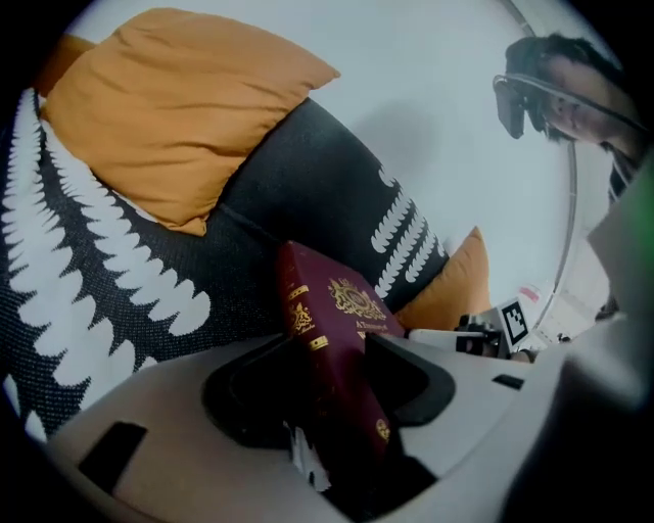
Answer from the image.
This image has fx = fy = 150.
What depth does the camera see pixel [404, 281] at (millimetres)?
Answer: around 362 millimetres
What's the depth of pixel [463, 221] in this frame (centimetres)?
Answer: around 48.2 centimetres
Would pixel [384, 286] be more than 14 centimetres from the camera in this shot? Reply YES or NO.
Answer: YES
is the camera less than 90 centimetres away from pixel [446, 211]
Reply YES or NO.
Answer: YES
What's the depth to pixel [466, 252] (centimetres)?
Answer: around 36.0 centimetres
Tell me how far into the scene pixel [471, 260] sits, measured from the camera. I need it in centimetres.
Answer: around 34.2 centimetres
